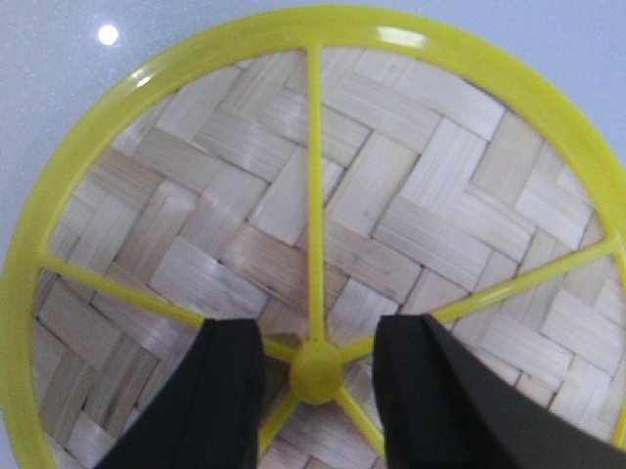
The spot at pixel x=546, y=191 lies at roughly 14.8 cm from the camera.
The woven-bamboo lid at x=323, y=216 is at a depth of 14.1 cm.
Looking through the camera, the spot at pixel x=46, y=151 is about 18.1 cm away.
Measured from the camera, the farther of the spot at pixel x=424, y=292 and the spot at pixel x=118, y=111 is the spot at pixel x=118, y=111.
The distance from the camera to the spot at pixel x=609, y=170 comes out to 15.2 cm.
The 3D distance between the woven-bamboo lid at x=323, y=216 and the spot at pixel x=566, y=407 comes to 9.3 cm.
